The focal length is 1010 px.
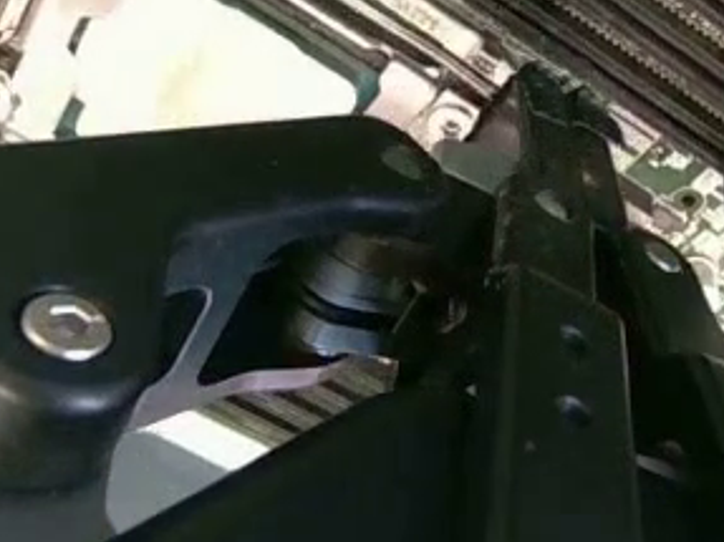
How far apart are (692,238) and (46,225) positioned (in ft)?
0.433

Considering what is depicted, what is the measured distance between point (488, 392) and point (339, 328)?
31mm

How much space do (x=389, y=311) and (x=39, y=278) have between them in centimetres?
4.4

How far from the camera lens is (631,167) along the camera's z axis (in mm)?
173

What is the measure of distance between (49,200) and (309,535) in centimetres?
3.4

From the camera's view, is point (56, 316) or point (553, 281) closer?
point (56, 316)

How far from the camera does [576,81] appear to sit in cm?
15.7

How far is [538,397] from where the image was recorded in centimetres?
8.1

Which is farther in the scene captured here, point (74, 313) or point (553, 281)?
point (553, 281)

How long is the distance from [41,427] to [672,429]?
2.27 inches

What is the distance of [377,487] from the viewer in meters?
0.076

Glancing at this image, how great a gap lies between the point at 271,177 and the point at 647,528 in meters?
0.047

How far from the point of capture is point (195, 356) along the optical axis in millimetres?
97

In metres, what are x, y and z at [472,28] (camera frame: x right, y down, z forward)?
(0.018, -0.039, 0.160)

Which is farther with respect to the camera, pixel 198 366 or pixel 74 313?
pixel 198 366

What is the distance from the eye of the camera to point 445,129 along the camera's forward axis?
0.555ft

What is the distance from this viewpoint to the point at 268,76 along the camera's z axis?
0.166 meters

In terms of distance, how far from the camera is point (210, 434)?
0.798 feet

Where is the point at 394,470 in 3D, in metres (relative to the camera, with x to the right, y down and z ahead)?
(0.003, 0.015, 0.078)

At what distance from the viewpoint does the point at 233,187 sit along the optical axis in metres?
0.094

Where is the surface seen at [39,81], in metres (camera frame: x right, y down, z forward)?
(-0.056, -0.033, 0.178)
